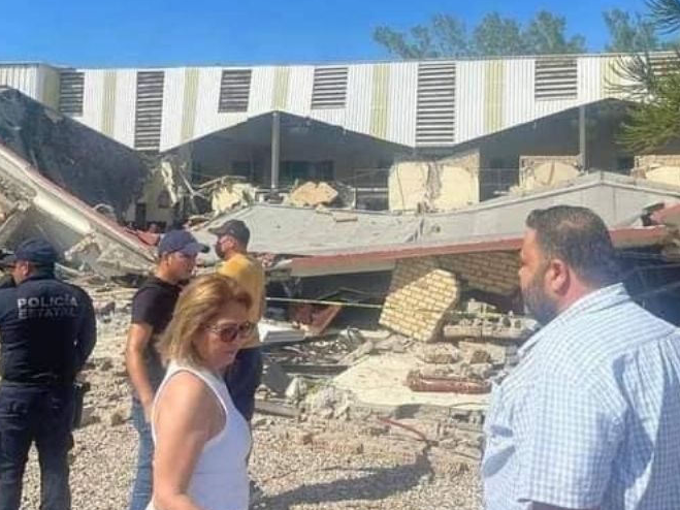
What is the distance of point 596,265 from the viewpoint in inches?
83.6

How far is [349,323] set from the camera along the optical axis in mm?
12052

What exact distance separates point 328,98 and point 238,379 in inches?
918

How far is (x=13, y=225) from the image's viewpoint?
15479 mm

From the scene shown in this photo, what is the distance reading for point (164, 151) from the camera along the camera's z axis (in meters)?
28.0

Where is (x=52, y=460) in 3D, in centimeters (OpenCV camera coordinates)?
(-136, 97, 439)

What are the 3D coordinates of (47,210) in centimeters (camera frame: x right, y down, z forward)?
(-507, -78, 1613)

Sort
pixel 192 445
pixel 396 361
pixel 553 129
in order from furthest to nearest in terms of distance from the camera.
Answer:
pixel 553 129
pixel 396 361
pixel 192 445

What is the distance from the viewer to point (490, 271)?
1171 cm

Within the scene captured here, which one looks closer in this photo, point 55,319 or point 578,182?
point 55,319

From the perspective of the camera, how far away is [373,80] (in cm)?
2774

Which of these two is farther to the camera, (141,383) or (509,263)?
(509,263)

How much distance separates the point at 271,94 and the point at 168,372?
84.7 ft

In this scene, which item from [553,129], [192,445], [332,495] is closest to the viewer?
[192,445]

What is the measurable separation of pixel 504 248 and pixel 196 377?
9.34m

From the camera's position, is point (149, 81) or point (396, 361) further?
point (149, 81)

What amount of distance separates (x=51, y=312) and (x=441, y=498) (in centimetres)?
297

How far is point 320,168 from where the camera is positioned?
100.0 feet

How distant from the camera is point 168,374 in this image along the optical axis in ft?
8.72

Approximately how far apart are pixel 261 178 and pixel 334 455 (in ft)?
79.3

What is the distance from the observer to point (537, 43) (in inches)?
2583

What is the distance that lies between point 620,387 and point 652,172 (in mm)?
20618

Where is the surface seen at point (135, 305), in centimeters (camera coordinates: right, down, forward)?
(-97, 24, 444)
